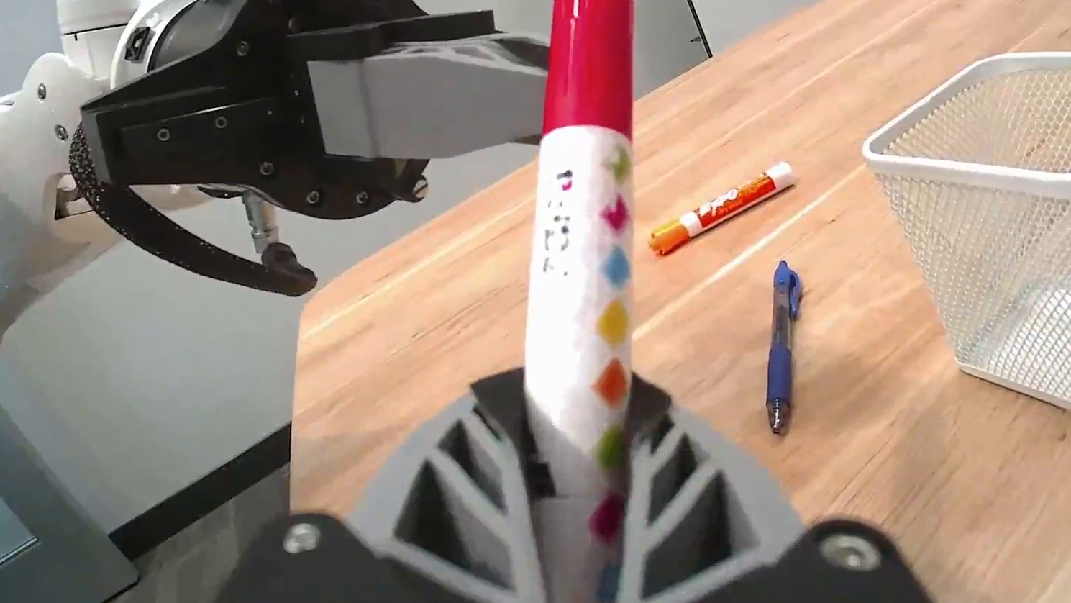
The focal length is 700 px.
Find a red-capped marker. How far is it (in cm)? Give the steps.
Position in the image: (582, 229)
Opposite edges: (523, 380), (633, 380)
Span in pixels = 633 − 523 = 110 px
Actual span ≈ 1.8 cm
Distance from the camera = focal length × actual span / span in pixels = 700 × 1.8 / 110 = 11.5 cm
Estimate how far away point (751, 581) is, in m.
0.069
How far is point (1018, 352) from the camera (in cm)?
24.9
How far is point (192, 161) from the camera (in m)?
0.178
